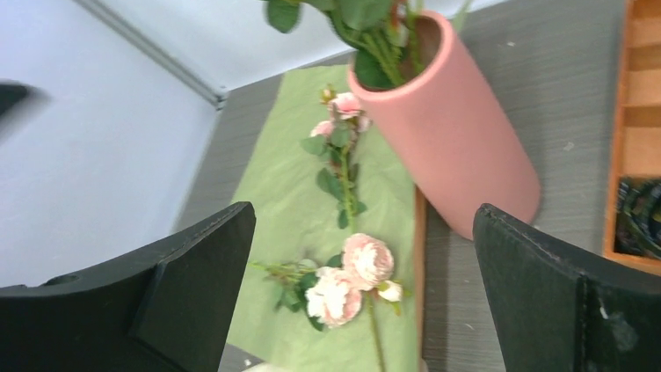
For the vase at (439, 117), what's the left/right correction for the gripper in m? right 0.056 m
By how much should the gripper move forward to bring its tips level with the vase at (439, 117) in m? 0.126 m
